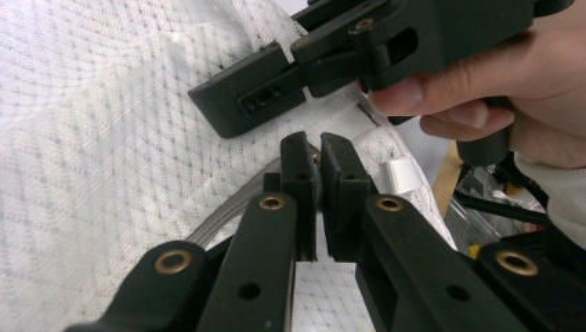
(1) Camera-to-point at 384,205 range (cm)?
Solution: 7.8 centimetres, roughly.
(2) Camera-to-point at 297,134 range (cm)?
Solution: 12.2 centimetres, roughly.
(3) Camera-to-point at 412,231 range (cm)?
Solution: 6.6 centimetres, roughly.
